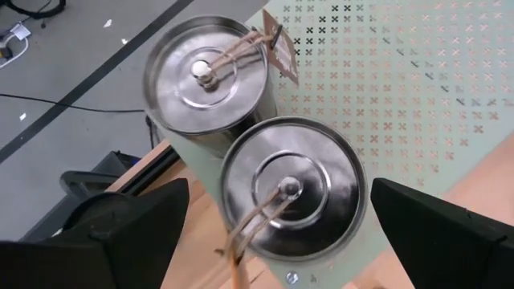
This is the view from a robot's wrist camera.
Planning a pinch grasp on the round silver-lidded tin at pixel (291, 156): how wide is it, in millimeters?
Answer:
74mm
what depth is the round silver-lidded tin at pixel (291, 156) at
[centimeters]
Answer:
13.6cm
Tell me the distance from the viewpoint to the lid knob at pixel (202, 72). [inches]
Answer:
5.8in
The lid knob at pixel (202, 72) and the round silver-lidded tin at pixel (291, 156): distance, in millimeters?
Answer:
69mm
